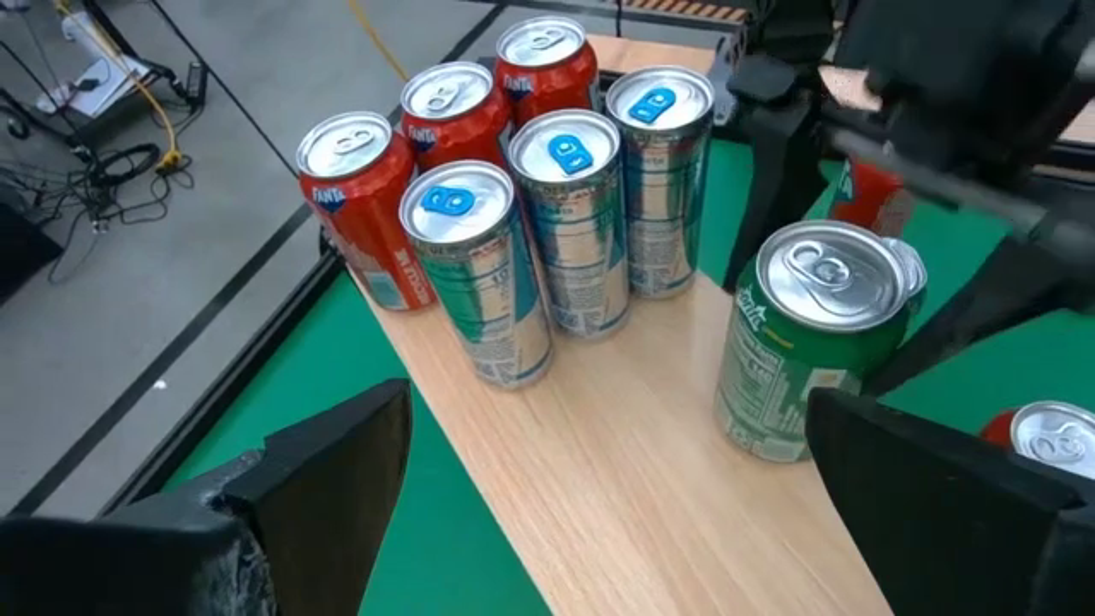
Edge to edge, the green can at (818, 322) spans 2.3 inches.
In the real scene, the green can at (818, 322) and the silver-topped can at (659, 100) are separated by 5.2 inches, point to point.
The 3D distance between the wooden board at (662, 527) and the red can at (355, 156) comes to 9.9 inches.
